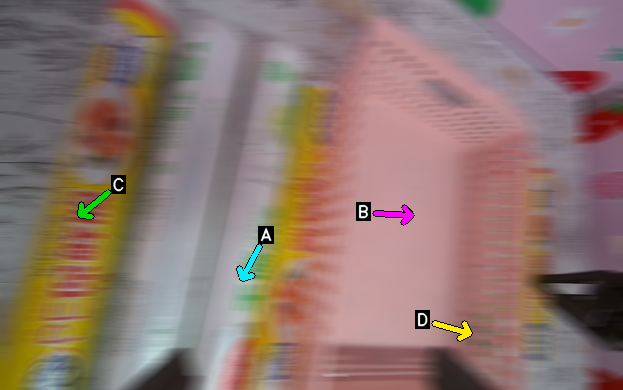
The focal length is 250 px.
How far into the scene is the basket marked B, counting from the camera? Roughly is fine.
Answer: 32 cm
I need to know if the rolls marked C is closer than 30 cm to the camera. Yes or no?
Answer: yes
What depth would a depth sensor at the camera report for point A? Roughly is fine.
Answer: 19 cm
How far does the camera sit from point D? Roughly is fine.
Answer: 30 cm
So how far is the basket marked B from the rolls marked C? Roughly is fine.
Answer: 32 cm
